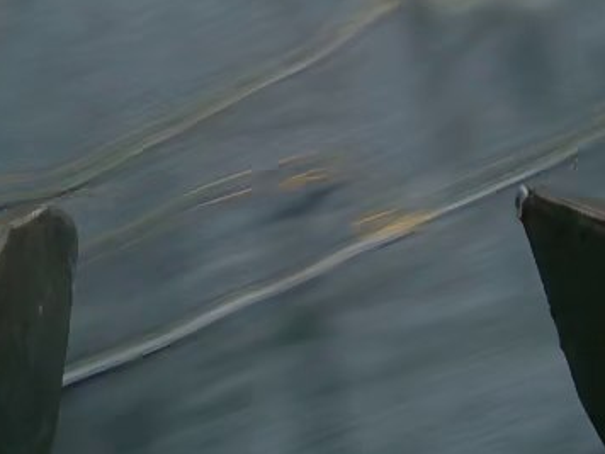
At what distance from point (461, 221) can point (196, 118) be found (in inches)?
3.76

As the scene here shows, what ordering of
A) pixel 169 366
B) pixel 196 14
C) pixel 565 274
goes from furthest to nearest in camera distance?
pixel 196 14 > pixel 169 366 > pixel 565 274

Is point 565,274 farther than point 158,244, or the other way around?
point 158,244

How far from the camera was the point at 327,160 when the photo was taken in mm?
220

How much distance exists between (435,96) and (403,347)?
10.3cm

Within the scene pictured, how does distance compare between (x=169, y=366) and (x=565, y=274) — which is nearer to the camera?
(x=565, y=274)

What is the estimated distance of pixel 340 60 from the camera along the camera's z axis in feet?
0.83

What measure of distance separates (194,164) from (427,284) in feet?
0.27

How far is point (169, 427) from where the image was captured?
16.5cm

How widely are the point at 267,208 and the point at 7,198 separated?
8.1 cm

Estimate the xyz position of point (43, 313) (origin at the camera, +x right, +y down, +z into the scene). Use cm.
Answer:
(-3.4, 1.1, 8.5)

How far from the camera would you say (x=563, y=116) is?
24.0 centimetres

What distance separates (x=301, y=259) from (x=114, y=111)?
0.09 metres

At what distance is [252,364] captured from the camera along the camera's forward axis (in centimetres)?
17.8

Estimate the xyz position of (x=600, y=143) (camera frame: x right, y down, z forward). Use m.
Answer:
(0.101, -0.028, 0.231)

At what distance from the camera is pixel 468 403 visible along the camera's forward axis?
0.588 ft

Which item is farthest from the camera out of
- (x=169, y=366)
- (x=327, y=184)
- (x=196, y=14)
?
(x=196, y=14)

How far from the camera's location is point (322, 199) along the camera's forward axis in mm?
211

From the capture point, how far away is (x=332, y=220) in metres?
0.21

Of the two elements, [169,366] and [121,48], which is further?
[121,48]

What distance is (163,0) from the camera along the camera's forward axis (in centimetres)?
27.1

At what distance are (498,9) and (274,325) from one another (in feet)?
0.55

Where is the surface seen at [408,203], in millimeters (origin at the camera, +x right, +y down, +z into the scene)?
(33, -8, 215)
